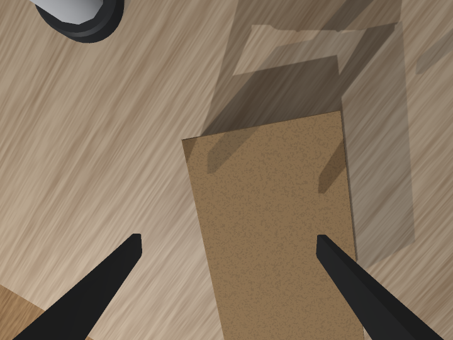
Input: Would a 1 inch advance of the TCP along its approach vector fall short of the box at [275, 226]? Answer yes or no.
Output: yes
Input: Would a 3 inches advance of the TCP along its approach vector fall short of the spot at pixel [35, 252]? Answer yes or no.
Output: yes
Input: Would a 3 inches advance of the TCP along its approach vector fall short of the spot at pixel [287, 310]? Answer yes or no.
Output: no
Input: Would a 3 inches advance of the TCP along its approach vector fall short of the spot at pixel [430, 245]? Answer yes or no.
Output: yes
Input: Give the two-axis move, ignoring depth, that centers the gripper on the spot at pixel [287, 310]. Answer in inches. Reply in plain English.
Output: The in-plane displacement between the gripper axis and the spot at pixel [287, 310] amounts to 2.0 inches to the right and 3.3 inches down.
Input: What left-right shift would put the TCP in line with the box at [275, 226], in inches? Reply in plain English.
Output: The left/right displacement of the box at [275, 226] relative to the tool tip is 1.5 inches to the right.
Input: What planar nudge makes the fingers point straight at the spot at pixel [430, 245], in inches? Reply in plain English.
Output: To center the spot at pixel [430, 245] on the tool axis, the gripper moves 10.2 inches to the right and 3.0 inches down.
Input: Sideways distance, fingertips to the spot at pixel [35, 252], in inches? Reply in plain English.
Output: Relative to the jaws, the side-to-side position of the spot at pixel [35, 252] is 10.2 inches to the left.
